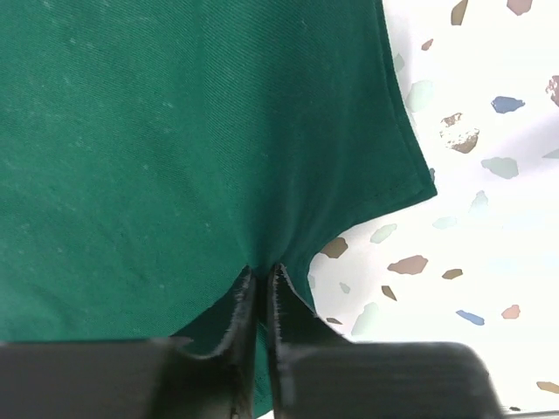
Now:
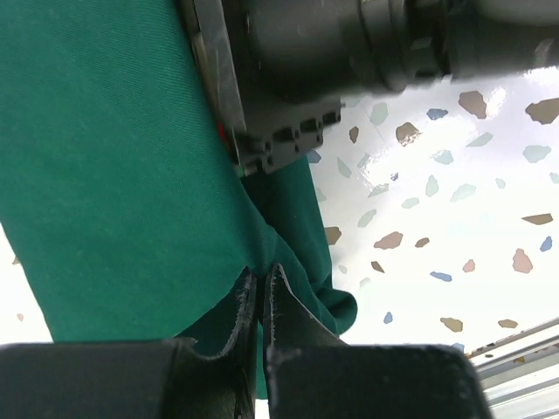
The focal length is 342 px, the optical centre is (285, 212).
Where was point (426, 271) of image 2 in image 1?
[452, 308]
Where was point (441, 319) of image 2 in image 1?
hidden
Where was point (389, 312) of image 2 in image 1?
hidden
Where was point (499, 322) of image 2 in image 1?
[538, 383]
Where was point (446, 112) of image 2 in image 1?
[522, 103]
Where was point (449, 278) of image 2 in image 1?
[481, 322]
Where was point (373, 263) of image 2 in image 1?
[384, 287]
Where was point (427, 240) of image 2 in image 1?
[460, 272]
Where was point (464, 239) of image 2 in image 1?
[511, 279]
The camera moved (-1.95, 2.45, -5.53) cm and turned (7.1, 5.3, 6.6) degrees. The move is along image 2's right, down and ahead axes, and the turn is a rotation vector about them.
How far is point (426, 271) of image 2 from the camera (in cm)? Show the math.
Same point in image 1: (452, 308)
Lens distortion: small
With the camera's turn undone = (452, 308) rotated by (-7.1, -5.3, -6.6) degrees = (432, 332)
Disparity in y = 332 - 271 = 61 px
Pixels from centre = 332 - 212 = 120 px
Depth = (focal length * move down - pixels from centre * move ahead) / disparity = (342 * 2.45 - 120 * (-5.53)) / 61 = (837.9 - (-663.6)) / 61 = 1501.5 / 61 = 24.6 cm
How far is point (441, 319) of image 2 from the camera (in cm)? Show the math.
Same point in image 1: hidden, so can't triangulate
Estimated depth ≈ 25.9 cm
